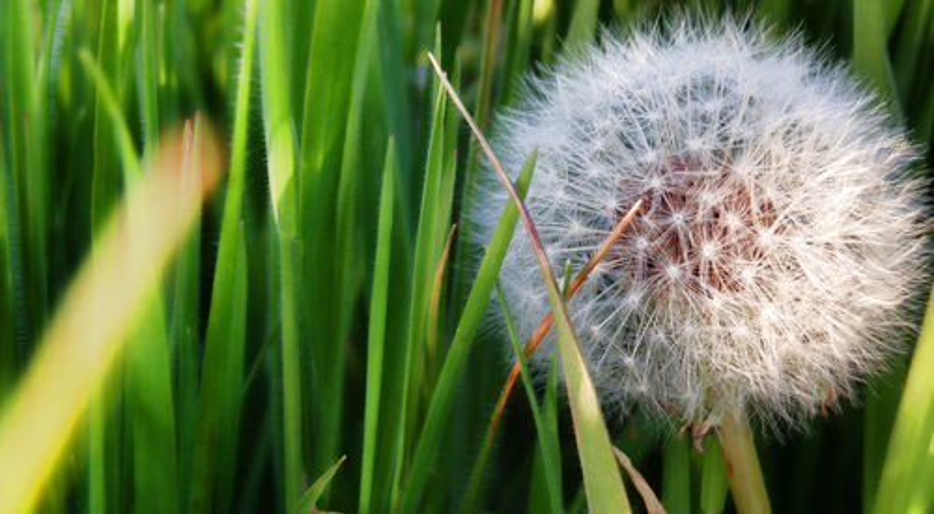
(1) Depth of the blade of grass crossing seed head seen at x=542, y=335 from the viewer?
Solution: Around 143 mm
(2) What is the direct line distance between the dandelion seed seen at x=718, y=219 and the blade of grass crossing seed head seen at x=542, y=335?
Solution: Around 20 mm
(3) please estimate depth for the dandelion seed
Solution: Around 141 mm
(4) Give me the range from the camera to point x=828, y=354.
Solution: Around 143 mm
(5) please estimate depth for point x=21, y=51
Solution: Around 149 mm
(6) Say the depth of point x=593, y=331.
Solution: Around 146 mm
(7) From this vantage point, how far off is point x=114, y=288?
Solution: Around 131 mm
